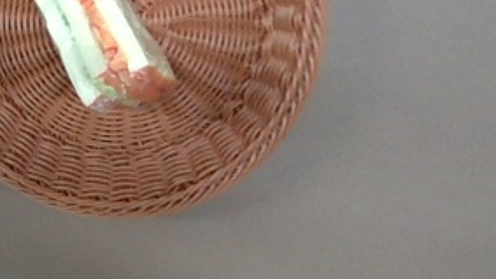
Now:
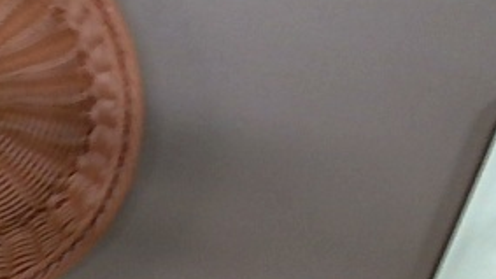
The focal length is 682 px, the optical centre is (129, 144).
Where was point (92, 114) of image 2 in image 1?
[265, 21]
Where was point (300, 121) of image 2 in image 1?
[462, 16]
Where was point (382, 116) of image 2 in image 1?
out of view
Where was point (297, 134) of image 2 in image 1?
[458, 29]
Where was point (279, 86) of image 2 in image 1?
out of view
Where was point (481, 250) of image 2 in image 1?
out of view
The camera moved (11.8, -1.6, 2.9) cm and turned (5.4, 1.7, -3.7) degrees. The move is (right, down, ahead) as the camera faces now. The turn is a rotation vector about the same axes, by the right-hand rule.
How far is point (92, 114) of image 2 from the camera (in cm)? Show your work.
Match in image 1: (265, 21)
Lens distortion: small
Corrected for the turn = (265, 21) rotated by (-5.4, -1.7, 3.7) degrees = (248, 95)
Parallax in x = 248 − 92 = 156 px
Pixels from centre = 248 − 129 = 119 px
Depth = (focal length × move right − pixels from centre × move ahead) ÷ parallax = (682 × 11.8 − 119 × 2.9) ÷ 156 = (8047.6 − 345.1) ÷ 156 = 7702.5 ÷ 156 = 49.4 cm
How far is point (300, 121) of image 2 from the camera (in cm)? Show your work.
Match in image 1: (462, 16)
Lens distortion: small
Corrected for the turn = (462, 16) rotated by (-5.4, -1.7, 3.7) degrees = (439, 103)
Parallax in x = 439 − 300 = 139 px
Pixels from centre = 439 − 129 = 310 px
Depth = (focal length × move right − pixels from centre × move ahead) ÷ parallax = (682 × 11.8 − 310 × 2.9) ÷ 139 = (8047.6 − 899) ÷ 139 = 7148.6 ÷ 139 = 51.4 cm
